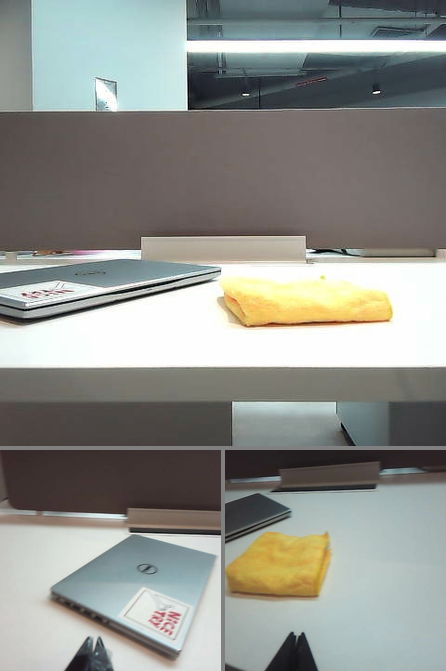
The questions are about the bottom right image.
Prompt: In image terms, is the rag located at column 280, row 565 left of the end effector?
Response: yes

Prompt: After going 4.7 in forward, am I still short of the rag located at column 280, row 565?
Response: yes

